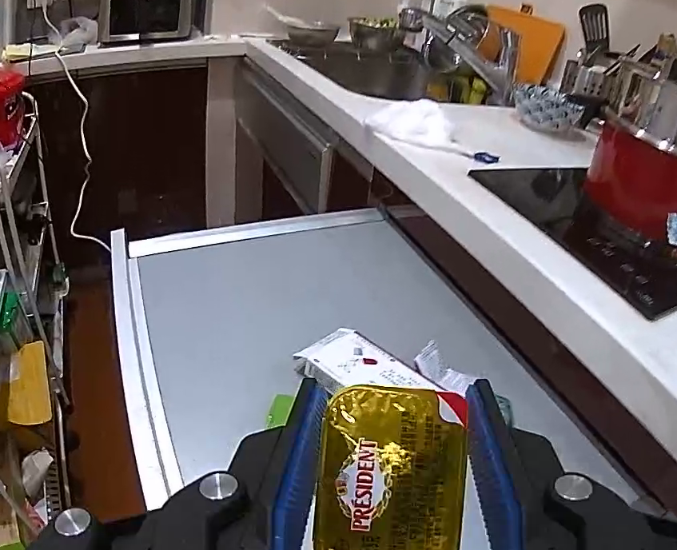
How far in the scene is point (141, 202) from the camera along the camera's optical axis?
4.871ft

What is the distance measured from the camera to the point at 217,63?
4.309 feet

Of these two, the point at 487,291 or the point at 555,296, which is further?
the point at 487,291

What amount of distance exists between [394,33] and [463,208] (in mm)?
987

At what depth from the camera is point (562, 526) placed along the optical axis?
66mm

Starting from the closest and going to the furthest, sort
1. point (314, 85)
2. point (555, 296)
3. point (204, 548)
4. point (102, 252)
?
1. point (204, 548)
2. point (555, 296)
3. point (314, 85)
4. point (102, 252)

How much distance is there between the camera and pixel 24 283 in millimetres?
915

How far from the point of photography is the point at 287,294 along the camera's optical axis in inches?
21.43

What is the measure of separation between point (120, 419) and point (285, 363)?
3.064 ft

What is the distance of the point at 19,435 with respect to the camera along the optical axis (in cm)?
77.2

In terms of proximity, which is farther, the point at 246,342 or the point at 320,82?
the point at 320,82

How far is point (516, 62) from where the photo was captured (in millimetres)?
1028

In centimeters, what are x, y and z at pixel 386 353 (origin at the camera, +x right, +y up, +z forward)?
(4.4, -7.3, 45.4)

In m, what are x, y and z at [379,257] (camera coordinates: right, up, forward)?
(0.052, 0.022, 0.622)

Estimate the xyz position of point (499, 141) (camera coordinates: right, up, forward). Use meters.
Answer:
(0.250, 0.212, 0.721)

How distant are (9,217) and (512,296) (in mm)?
919

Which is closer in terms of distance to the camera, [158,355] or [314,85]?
[158,355]

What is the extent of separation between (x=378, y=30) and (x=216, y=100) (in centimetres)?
51.8

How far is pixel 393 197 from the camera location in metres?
0.66

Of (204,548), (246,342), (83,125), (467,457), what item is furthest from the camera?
(83,125)

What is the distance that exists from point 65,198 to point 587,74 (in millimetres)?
1417

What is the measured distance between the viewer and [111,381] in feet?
4.14

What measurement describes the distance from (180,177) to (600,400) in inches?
55.53
